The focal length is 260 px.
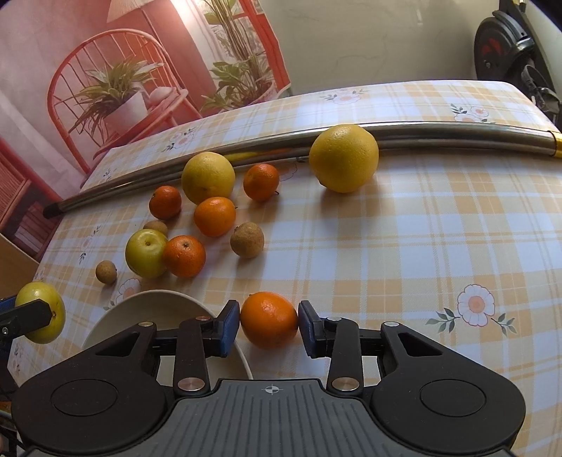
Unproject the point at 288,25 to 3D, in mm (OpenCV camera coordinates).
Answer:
(89, -1013, 884)

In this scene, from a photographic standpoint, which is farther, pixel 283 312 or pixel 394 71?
pixel 394 71

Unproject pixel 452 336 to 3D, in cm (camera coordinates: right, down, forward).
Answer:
(11.8, 5.8, 13.1)

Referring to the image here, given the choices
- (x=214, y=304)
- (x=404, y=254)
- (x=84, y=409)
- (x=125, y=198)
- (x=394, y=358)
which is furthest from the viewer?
(x=125, y=198)

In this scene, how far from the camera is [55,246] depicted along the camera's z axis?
39.6cm

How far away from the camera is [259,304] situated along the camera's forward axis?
13.2 cm

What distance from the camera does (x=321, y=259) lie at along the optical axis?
0.198m

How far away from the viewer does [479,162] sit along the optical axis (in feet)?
0.608

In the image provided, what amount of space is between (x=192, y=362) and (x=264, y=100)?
1121 millimetres

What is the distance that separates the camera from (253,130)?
0.340 m

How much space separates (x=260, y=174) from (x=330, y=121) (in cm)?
13.7

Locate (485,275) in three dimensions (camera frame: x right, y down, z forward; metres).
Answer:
(0.155, 0.021, 0.139)

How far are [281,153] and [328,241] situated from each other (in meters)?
0.113

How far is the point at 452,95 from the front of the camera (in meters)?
0.253

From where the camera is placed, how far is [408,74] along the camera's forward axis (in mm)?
968

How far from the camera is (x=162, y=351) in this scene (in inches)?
3.37

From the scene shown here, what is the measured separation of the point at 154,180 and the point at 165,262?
17.0cm

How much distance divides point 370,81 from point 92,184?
1.280m

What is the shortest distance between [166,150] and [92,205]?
17.9cm

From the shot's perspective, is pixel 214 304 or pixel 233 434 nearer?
pixel 233 434

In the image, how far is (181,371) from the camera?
6.3 cm

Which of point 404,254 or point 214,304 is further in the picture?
point 214,304

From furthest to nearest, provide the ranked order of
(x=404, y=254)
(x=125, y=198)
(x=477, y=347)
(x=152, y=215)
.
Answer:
(x=125, y=198), (x=152, y=215), (x=404, y=254), (x=477, y=347)
